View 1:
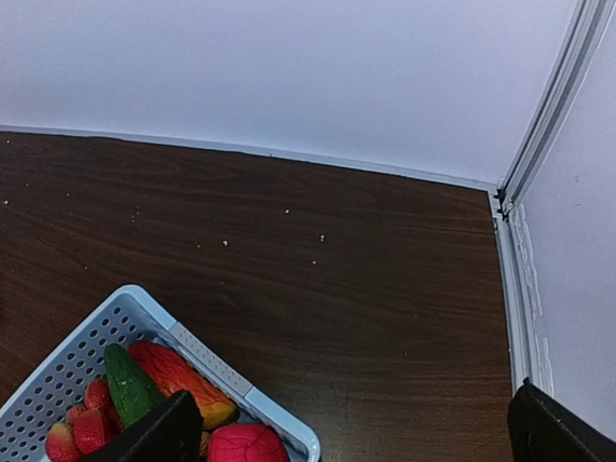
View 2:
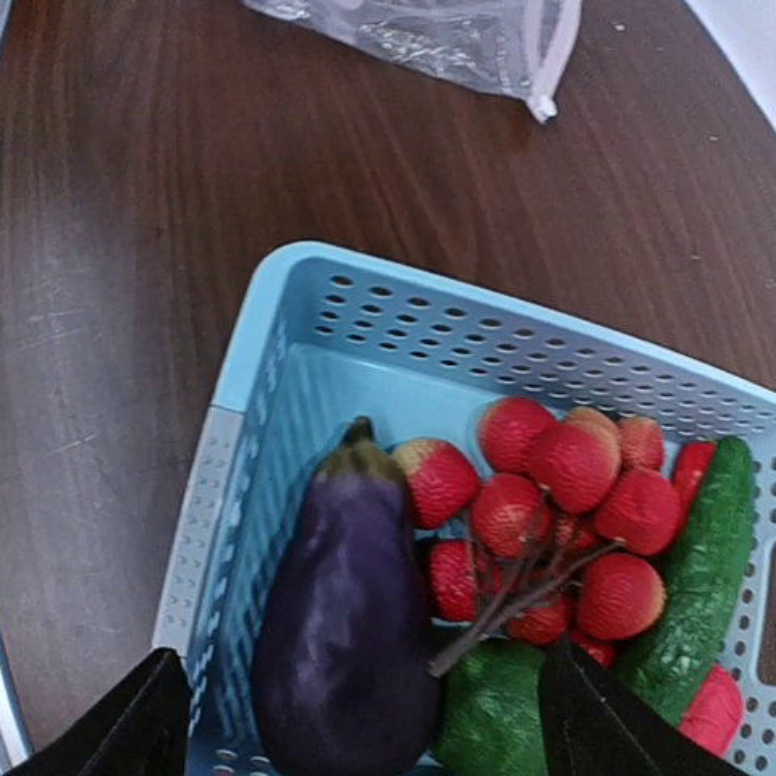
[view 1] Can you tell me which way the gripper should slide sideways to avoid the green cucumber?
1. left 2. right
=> 2
